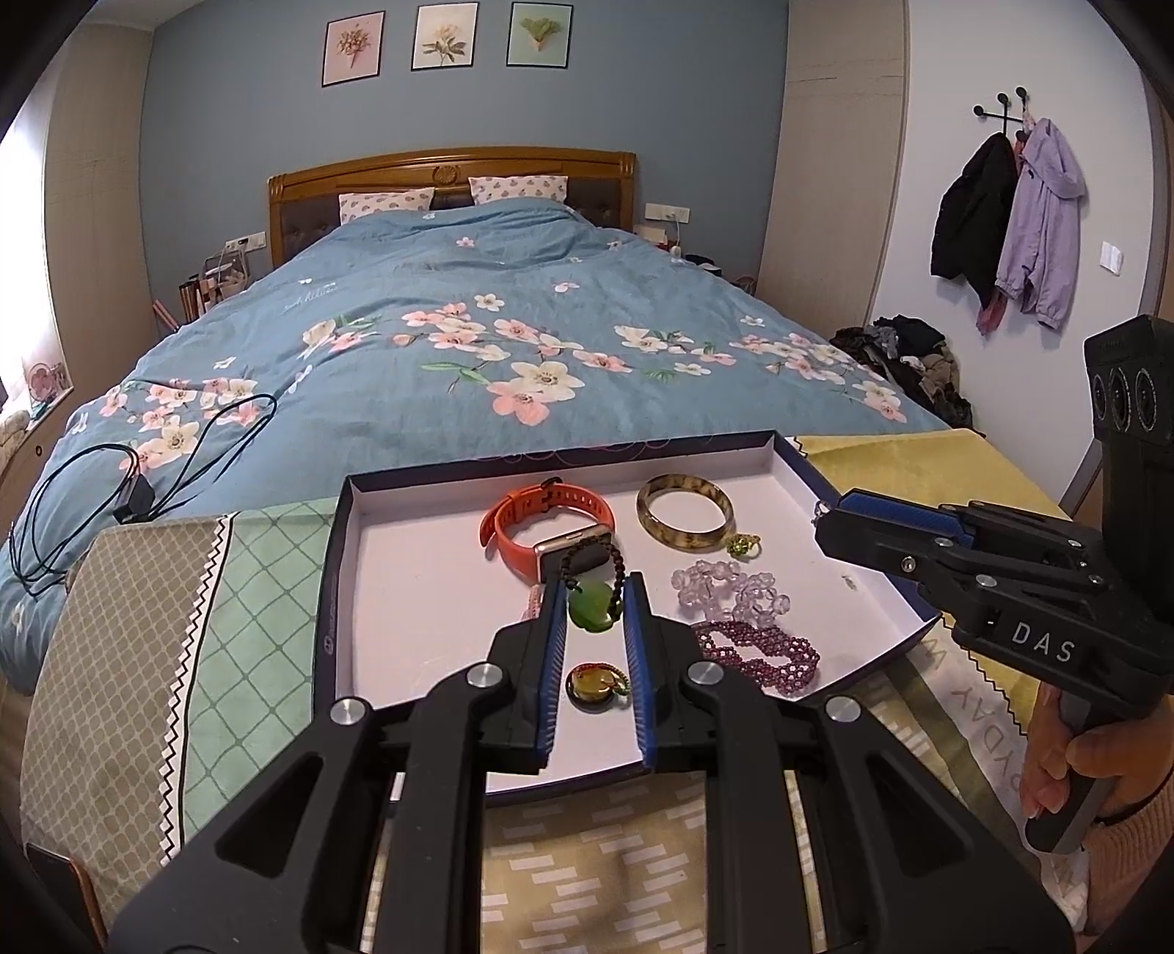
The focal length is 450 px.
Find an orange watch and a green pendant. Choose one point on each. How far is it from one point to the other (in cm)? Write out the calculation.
Orange watch: at (527, 501), depth ~ 26.3 cm
Green pendant: at (588, 601), depth ~ 12.6 cm
Offset across the image ~ 4.2 cm
Depth offset = 26.3 - 12.6 = 13.7 cm
Distance = sqrt(offset across the image**2 + depth offset**2) = sqrt(4.2**2 + 13.7**2) = 14.3 cm
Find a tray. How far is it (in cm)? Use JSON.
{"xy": [413, 607], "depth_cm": 21.0}
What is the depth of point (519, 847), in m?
0.125
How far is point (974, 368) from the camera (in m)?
1.194
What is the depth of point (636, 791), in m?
0.148
